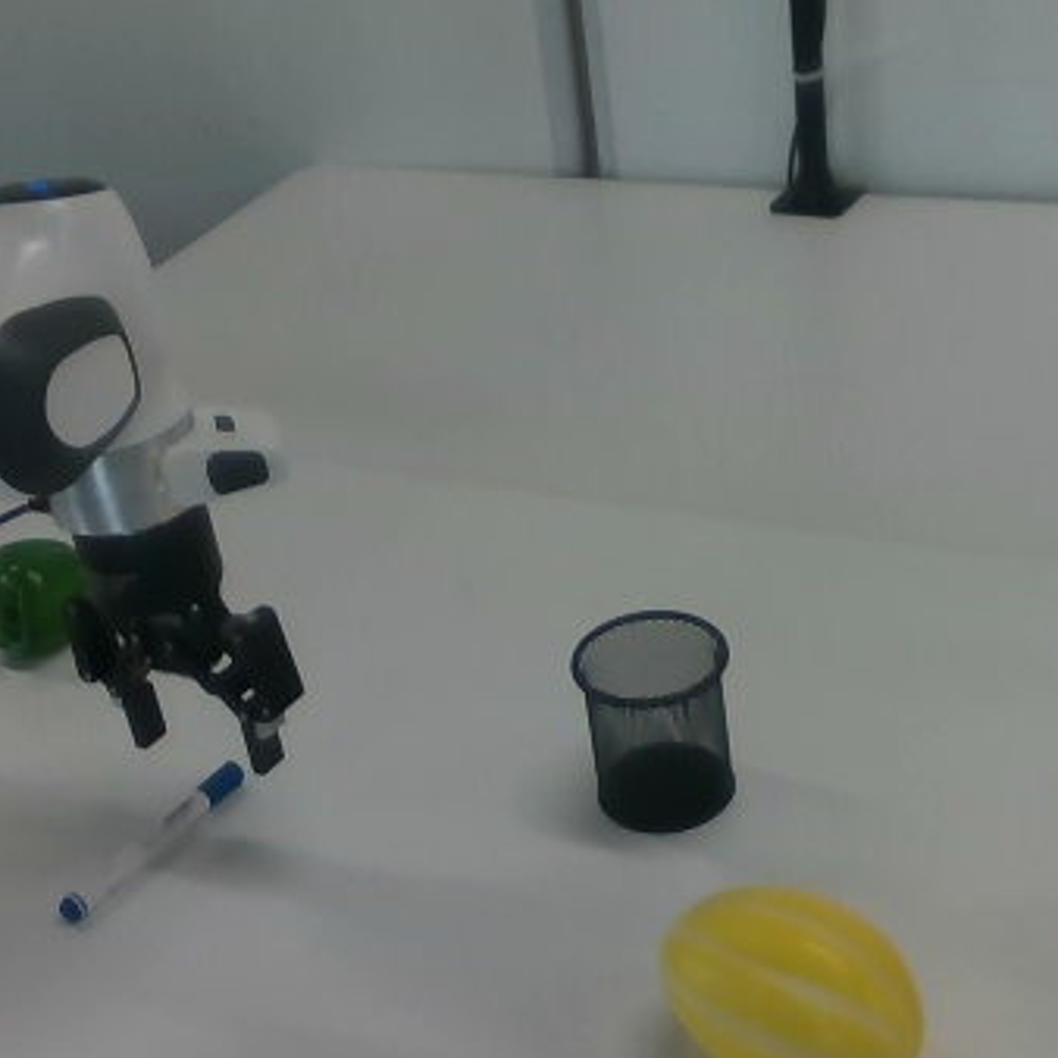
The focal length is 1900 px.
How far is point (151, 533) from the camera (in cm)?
102.9
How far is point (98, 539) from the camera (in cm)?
103.4
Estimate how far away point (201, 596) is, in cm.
104.9
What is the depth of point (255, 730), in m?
1.08
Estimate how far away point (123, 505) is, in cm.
100.0
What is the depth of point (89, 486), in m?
0.99
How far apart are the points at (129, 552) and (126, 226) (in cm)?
17.3
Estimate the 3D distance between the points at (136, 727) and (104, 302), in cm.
29.2
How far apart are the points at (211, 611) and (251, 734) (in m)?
0.08
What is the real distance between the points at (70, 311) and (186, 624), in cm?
20.9
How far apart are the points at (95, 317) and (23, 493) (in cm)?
9.3
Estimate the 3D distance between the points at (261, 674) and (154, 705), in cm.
12.7
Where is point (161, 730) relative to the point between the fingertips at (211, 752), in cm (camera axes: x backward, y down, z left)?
-2.5, -1.1, 3.5
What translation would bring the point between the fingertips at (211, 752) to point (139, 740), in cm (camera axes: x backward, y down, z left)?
-1.3, -0.6, 4.5
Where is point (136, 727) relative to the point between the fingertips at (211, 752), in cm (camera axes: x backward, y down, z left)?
-0.8, -1.4, 4.6
